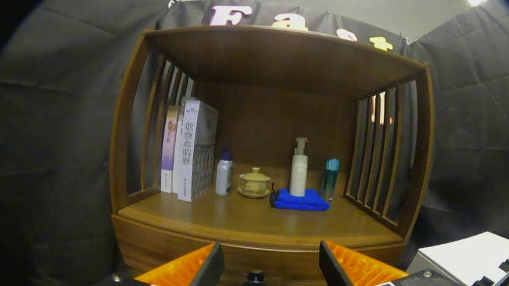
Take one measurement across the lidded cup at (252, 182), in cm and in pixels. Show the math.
Actual span ≈ 8.1 cm
Edges: (240, 181), (271, 184)
Span in the image = √((271 - 240)² + (184 - 181)²) = 31 px
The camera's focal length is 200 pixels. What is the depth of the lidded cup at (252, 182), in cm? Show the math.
Depth = focal length · actual span / span in the image = 200 · 8.1 / 31 = 52.3 cm
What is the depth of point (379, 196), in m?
0.440
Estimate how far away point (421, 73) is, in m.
0.291
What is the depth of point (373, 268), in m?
0.089
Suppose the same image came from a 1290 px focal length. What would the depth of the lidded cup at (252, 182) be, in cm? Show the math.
Depth = focal length · actual span / span in the image = 1290 · 8.1 / 31 = 337.1 cm
